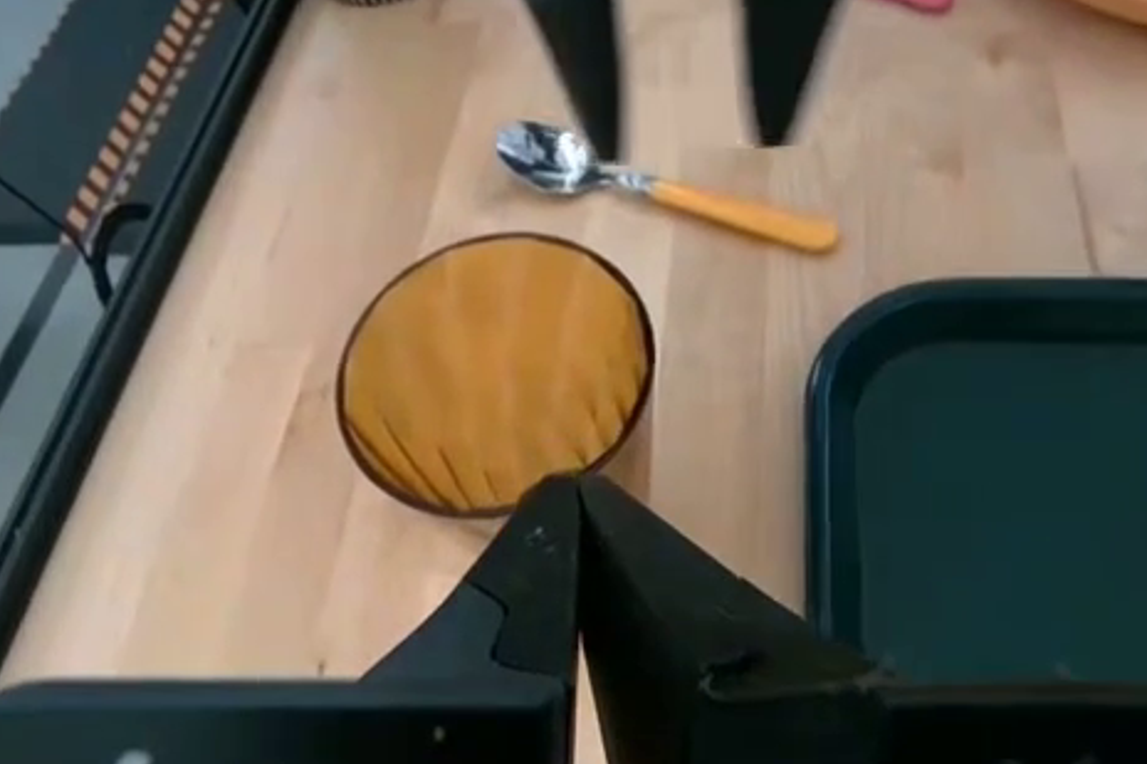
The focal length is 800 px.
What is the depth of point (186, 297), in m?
0.481
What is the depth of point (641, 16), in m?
0.508
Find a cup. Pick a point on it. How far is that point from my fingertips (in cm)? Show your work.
Where the fingertips would meet: pixel (577, 521), depth ≈ 11.0 cm
Cup: pixel (498, 374), depth ≈ 25.0 cm
Ahead = object depth - fingertip depth = 25.0 - 11.0 = 14.0 cm
Right of the fingertips ≈ -1.2 cm
Down from the fingertips ≈ -2.1 cm
Distance = √(ahead² + right² + down²) = √(14.0² + (-1.2)² + (-2.1)²) = 14.2 cm
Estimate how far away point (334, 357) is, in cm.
43.4
